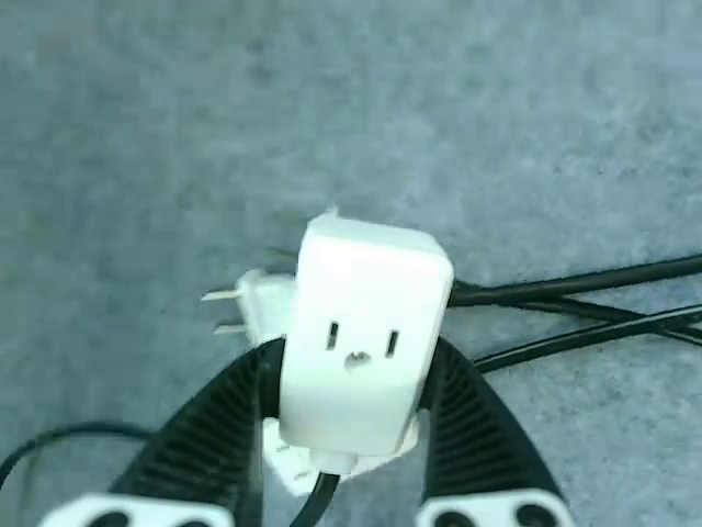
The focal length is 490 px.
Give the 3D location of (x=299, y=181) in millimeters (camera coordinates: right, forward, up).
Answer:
(-18, 145, 24)

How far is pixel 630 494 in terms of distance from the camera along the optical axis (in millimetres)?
184

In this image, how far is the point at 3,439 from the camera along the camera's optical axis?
0.198 metres

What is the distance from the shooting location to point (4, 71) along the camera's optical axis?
0.139 meters

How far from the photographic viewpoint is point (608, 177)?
5.44 inches

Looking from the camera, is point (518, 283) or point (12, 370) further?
point (12, 370)

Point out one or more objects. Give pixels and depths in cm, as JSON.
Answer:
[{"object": "white two-prong plug", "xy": [250, 309], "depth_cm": 15.3}, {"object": "white outlet socket", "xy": [364, 331], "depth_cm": 10.6}]

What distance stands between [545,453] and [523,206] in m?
0.096

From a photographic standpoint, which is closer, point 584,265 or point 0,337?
point 584,265

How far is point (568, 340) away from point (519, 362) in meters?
0.017

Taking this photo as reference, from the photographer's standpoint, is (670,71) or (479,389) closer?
(479,389)

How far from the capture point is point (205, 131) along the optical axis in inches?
5.56

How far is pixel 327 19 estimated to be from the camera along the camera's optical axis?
126 millimetres

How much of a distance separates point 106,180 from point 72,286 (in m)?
0.041

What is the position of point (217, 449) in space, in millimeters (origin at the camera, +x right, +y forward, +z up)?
(-26, 89, -33)

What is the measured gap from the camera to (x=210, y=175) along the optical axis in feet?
0.481

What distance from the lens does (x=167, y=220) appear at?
0.154 m

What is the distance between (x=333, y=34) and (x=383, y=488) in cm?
16.1
